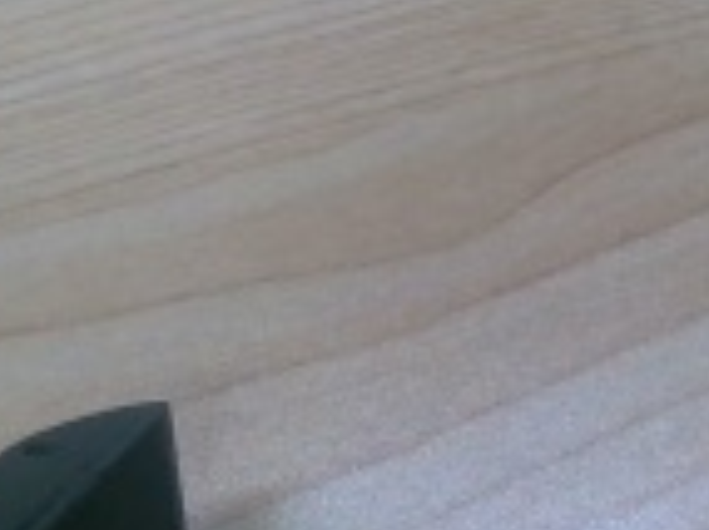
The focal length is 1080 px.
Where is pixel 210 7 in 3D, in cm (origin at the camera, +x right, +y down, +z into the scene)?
(-1.6, -3.0, 13.8)

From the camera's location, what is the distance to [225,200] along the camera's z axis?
124mm

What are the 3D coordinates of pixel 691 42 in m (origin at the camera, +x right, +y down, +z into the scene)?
(0.039, -0.026, 0.123)

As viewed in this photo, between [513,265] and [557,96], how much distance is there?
0.073ft

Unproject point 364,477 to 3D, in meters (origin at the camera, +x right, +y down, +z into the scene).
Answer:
(0.001, 0.021, 0.105)

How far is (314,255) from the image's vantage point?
0.387ft

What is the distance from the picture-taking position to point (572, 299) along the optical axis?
109 millimetres

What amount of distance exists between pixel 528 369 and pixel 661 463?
1.6 centimetres

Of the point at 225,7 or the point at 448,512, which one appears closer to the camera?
the point at 448,512

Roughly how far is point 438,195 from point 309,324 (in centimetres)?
2.0

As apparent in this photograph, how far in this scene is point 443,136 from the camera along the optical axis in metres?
0.12

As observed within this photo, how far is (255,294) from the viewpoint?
117 mm

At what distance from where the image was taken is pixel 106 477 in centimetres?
7.7

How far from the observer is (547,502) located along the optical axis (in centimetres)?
10.0

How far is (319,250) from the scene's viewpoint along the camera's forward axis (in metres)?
0.12

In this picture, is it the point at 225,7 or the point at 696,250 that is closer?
the point at 696,250

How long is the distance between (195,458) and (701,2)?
0.253ft

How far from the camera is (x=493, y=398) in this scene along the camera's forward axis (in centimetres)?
10.6

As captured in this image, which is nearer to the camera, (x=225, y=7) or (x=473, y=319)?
(x=473, y=319)

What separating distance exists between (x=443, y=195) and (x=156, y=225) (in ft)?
0.10

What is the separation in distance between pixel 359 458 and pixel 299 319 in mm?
17
